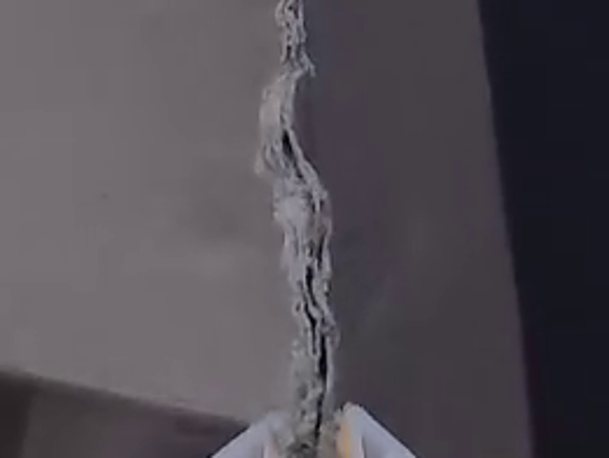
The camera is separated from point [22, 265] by 9 inches.
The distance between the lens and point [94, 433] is 13 inches.
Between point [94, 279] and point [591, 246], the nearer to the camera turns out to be point [94, 279].
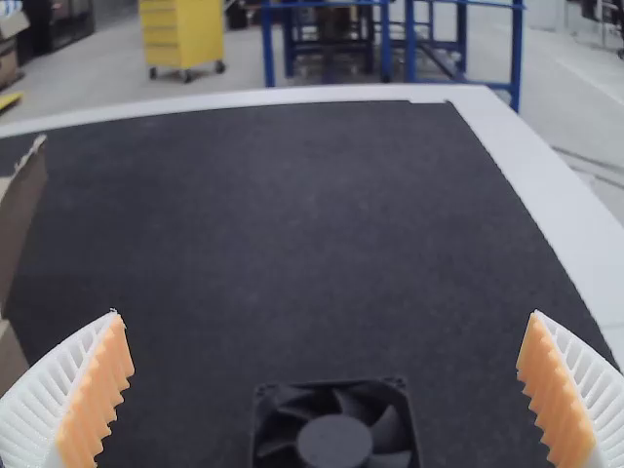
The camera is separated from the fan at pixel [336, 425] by 11 inches.
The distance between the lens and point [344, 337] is 16 inches.
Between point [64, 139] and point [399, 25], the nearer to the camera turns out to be point [64, 139].
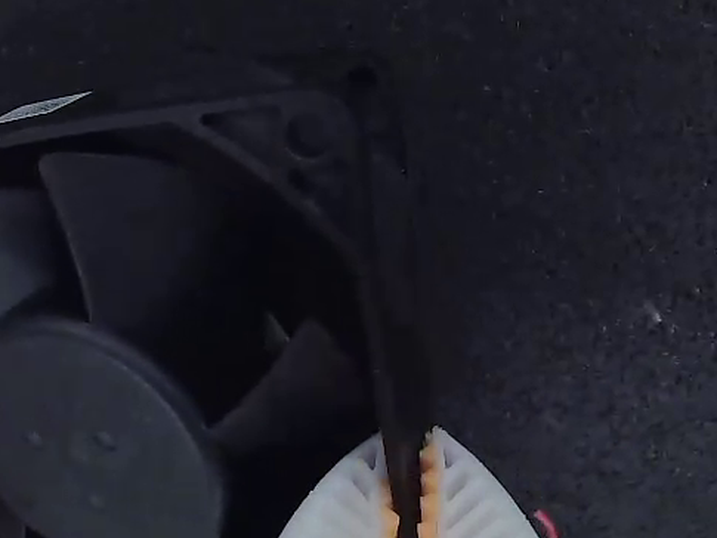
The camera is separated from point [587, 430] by 5 inches.
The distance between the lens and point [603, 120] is 4 inches.
